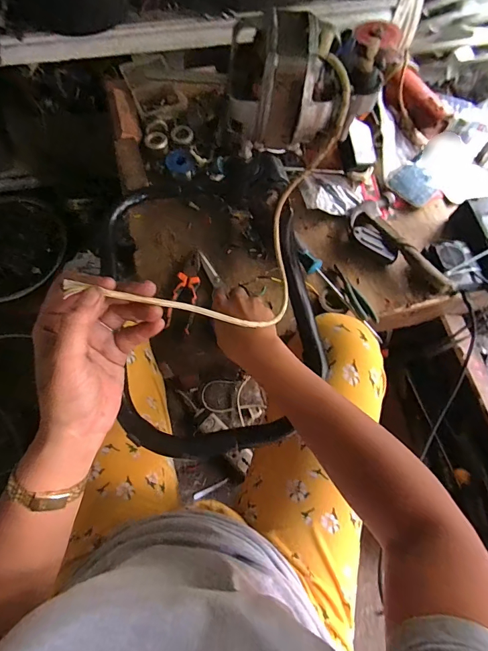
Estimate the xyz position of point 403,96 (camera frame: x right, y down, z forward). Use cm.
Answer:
(30.0, -43.5, 70.9)

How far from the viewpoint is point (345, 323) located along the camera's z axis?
52.4cm

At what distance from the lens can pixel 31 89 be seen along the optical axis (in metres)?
0.812

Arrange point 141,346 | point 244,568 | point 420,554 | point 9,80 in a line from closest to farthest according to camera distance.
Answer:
point 420,554 → point 244,568 → point 141,346 → point 9,80

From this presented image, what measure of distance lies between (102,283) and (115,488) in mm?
324

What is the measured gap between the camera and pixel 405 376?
33.05 inches

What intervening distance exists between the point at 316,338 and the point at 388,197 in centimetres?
33.9

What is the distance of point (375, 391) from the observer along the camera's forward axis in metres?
0.515

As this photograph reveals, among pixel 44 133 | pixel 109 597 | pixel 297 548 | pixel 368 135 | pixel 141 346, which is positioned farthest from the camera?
pixel 44 133

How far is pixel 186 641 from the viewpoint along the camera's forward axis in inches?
9.90

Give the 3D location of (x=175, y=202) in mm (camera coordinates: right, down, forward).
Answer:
(-124, -222, 654)

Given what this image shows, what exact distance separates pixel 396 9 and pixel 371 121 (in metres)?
0.283

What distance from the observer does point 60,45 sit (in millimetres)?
674

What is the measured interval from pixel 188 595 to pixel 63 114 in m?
1.021

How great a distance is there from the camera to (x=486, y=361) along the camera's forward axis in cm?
72.9

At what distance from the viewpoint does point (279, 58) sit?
24.8 cm

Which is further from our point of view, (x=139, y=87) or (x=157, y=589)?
(x=139, y=87)

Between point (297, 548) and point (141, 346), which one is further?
point (141, 346)

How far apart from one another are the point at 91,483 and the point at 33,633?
0.729ft

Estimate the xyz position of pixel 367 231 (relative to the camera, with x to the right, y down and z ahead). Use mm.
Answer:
(206, -160, 638)

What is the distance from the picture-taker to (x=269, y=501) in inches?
19.72

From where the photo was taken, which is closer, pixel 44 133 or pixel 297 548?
pixel 297 548

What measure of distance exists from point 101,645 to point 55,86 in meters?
1.019
